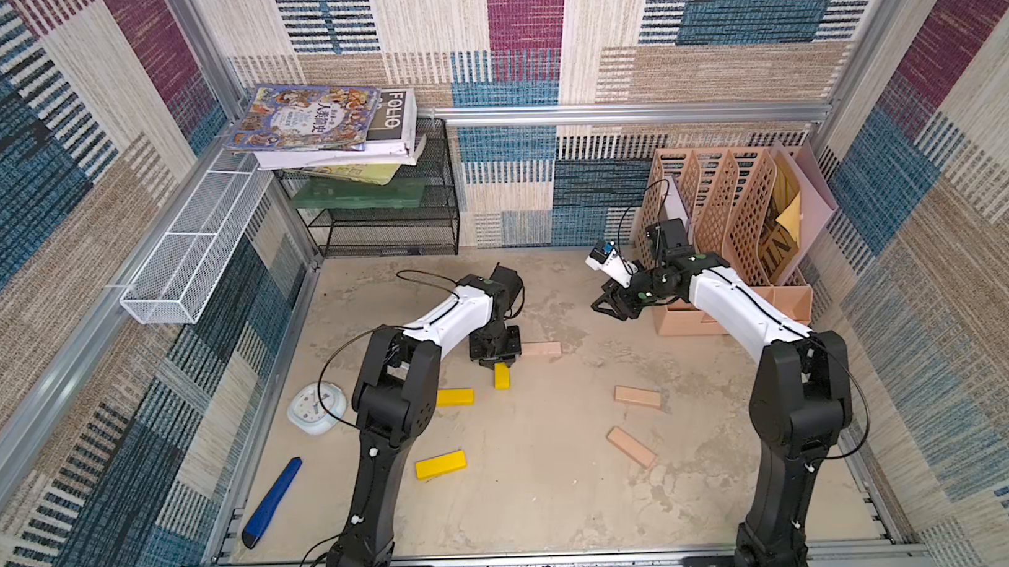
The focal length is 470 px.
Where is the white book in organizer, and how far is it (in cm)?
(674, 202), 101.7 cm
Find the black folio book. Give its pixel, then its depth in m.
(393, 140), 0.810 m
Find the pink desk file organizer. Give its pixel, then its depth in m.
(759, 212), 1.078 m
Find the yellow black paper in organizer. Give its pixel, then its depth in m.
(779, 239), 1.008 m
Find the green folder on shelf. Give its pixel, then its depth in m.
(309, 192), 1.014 m
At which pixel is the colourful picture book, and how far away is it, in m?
(283, 117), 0.830 m
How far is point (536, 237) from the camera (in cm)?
124.2
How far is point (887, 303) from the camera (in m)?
0.855
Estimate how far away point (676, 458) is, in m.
0.884
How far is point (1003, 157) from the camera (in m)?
0.636
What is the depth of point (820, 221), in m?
0.883
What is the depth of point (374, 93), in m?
0.881
